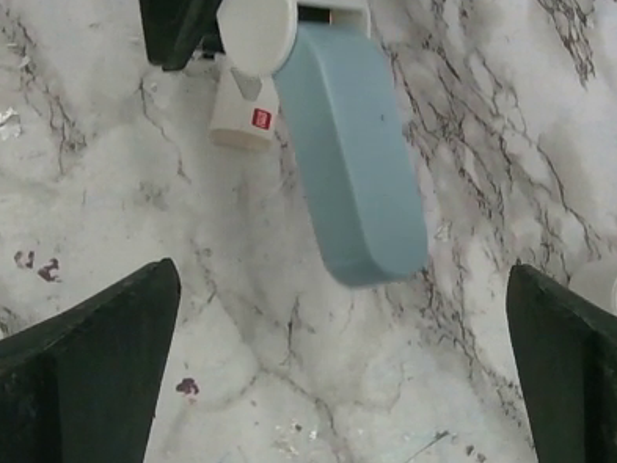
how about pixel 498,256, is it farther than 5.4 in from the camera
yep
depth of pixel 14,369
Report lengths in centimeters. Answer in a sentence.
In this image, the depth of pixel 14,369 is roughly 9.0 cm.
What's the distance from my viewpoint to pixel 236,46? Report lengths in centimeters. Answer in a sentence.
Seen from the camera, pixel 236,46 lies at a depth of 14.5 cm.
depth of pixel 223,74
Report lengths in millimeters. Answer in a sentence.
From the lens, pixel 223,74 is about 278 mm away.
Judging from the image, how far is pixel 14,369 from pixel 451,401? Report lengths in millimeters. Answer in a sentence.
As the crow flies, pixel 14,369 to pixel 451,401 is 245 mm.
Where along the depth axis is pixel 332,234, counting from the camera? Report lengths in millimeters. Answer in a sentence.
The distance between the lens and pixel 332,234 is 136 mm.
